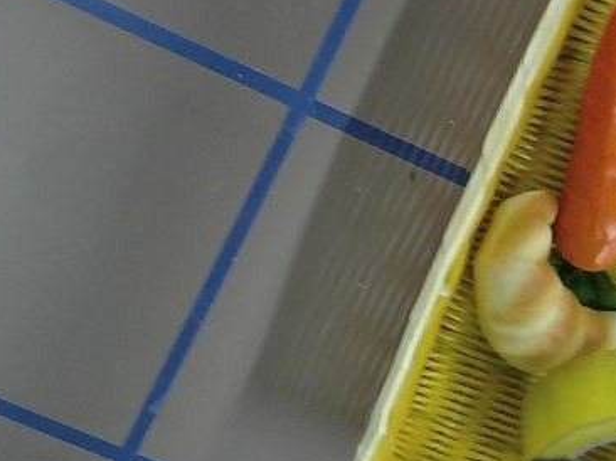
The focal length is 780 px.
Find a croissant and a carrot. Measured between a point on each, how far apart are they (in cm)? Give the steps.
Croissant: at (536, 323), depth ≈ 41.4 cm
Carrot: at (596, 216), depth ≈ 41.0 cm
Gap across the image ≈ 6.5 cm
Depth gap = 41.4 − 41.0 = 0.4 cm
Distance = √(gap across the image² + depth gap²) = √(6.5² + 0.4²) = 6.5 cm
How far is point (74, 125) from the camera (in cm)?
43.6
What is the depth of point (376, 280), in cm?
45.6
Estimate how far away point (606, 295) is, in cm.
43.6
